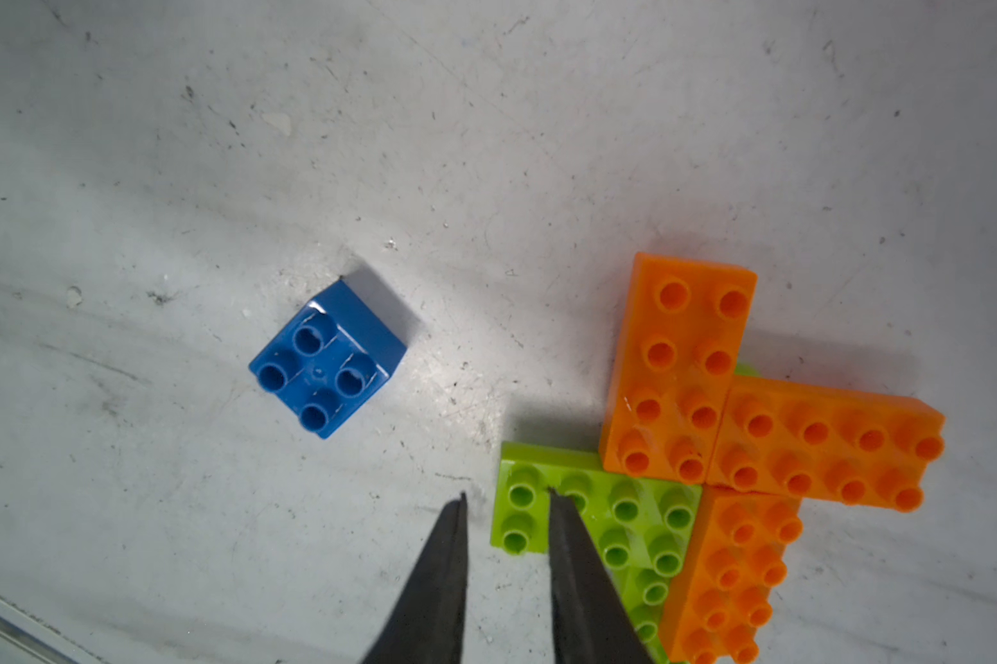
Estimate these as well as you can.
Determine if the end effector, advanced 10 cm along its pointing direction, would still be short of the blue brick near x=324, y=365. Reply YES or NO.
NO

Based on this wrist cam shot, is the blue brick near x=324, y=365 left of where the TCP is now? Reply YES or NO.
YES

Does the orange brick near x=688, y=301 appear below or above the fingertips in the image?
above

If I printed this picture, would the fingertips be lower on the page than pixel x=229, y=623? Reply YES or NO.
NO

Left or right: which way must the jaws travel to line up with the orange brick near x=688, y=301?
right

